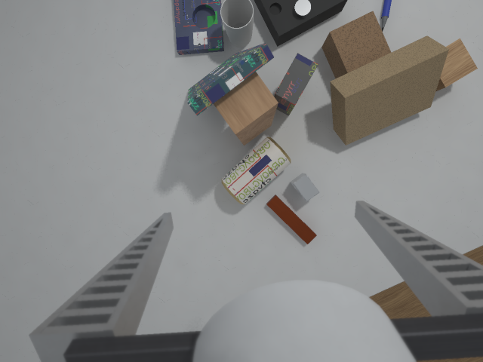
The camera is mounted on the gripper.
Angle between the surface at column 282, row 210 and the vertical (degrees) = 90
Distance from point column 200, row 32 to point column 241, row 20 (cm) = 8.2
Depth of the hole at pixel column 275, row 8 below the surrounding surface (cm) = 0.7
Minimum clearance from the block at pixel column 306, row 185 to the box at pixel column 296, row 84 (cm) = 11.4
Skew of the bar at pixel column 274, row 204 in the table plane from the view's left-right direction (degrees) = 44
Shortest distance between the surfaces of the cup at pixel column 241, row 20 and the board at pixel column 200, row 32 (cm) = 1.0
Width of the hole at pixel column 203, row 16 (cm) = 4.4
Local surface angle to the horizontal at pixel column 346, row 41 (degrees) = 0
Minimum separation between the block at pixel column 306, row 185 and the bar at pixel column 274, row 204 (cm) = 3.1
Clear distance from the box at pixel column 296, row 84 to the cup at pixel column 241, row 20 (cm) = 9.5
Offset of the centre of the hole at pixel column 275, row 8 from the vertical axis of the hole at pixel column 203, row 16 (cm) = 13.3
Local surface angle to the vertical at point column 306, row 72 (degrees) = 90
